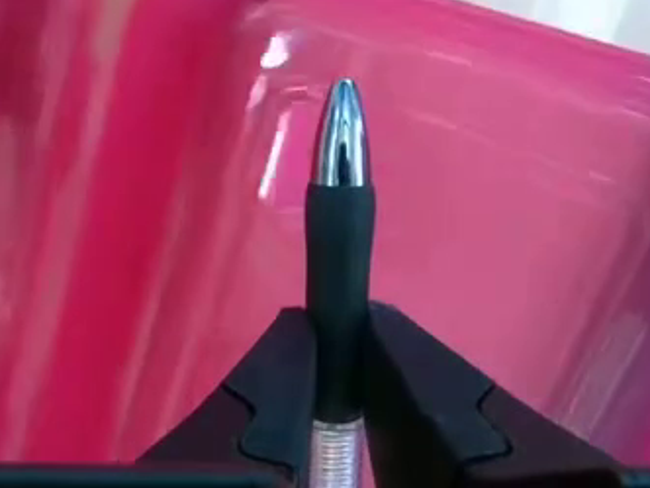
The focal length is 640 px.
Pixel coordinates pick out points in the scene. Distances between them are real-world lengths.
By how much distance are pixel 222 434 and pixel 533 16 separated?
18.2cm

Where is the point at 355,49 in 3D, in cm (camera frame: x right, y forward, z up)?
(0.6, 12.7, 3.9)

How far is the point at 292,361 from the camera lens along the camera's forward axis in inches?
3.21

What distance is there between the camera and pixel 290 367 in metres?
0.080

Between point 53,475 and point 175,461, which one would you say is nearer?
point 53,475

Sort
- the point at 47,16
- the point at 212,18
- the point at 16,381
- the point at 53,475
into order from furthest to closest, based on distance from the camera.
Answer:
1. the point at 16,381
2. the point at 47,16
3. the point at 212,18
4. the point at 53,475

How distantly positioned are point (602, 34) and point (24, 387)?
0.213 meters

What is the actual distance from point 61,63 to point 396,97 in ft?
0.278

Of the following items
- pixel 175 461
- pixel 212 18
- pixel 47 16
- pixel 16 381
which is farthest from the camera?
pixel 16 381

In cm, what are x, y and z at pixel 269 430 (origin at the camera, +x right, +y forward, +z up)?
(-0.6, 6.4, -1.9)

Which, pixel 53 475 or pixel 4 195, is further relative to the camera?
pixel 4 195

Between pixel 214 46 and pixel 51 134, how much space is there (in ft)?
0.207

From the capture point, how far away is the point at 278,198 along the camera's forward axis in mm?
127

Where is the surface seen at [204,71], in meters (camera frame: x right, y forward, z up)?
(-0.024, 0.121, 0.034)

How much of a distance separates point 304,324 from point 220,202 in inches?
1.63

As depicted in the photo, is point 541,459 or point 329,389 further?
point 329,389

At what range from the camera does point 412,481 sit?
0.068 metres

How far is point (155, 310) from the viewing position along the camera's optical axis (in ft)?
0.431

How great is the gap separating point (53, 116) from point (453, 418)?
0.430 ft

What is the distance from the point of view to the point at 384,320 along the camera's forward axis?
0.097 metres

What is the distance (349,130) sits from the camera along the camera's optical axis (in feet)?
0.228

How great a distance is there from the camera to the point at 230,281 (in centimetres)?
13.0

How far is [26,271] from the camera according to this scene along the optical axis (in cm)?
16.8
